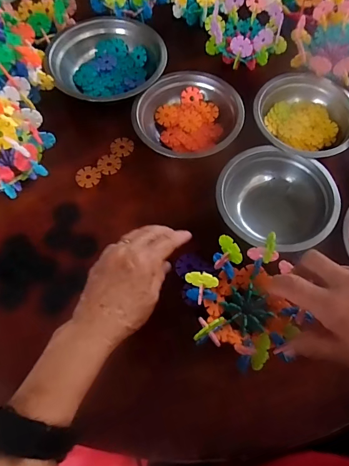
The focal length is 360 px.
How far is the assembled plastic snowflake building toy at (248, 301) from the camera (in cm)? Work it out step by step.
Edges: (255, 247), (255, 370)
True size ≈ 12.5 cm
Size in pixels = 370 - 247 = 123 px
Distance from the camera = focal length × true size / size in pixels = 360 × 12.5 / 123 = 36.6 cm
